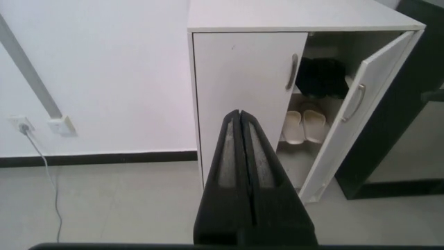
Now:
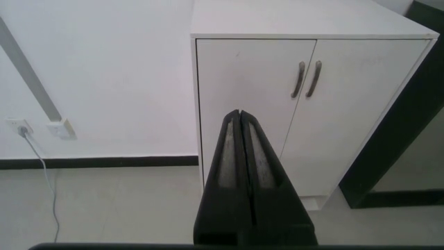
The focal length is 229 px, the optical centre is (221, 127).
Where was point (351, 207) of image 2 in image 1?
[347, 199]
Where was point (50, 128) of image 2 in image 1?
[51, 125]
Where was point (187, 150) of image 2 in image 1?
[186, 145]
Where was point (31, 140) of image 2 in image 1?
[32, 138]
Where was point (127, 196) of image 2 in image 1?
[128, 192]
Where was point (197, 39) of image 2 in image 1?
[193, 33]
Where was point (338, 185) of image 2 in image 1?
[334, 176]
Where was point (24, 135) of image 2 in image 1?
[25, 133]
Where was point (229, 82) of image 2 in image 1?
[225, 75]
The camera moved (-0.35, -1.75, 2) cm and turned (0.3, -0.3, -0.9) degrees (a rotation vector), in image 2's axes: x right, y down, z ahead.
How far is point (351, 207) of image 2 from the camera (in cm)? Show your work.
Match in image 1: (347, 199)
Lens distortion: small
Without the rotation = (347, 199) rotated by (-0.3, 0.3, 0.9) degrees = (348, 203)
Shift in y = 203 - 207 = -4 px, too small to triangulate
Estimated depth ≈ 101.7 cm
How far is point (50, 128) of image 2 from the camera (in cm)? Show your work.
Match in image 1: (51, 125)
Lens distortion: small
Without the rotation = (51, 125) rotated by (-0.3, 0.3, 0.9) degrees = (53, 124)
Shift in y = 124 - 128 = -4 px, too small to triangulate
Estimated depth ≈ 92.4 cm
